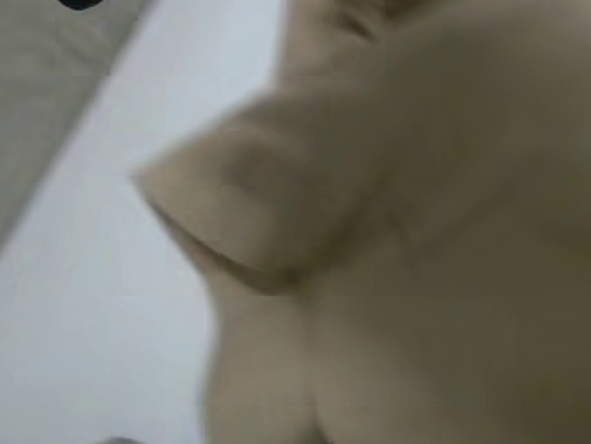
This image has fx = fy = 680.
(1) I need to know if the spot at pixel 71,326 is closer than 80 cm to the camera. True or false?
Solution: true
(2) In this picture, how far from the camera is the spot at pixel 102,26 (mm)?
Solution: 632 mm
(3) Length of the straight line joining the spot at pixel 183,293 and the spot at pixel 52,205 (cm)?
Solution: 25.9 cm
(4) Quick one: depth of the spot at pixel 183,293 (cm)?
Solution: 36.1 cm
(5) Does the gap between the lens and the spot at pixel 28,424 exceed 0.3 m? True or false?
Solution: true
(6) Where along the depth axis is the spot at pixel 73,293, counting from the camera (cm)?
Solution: 45.6 cm
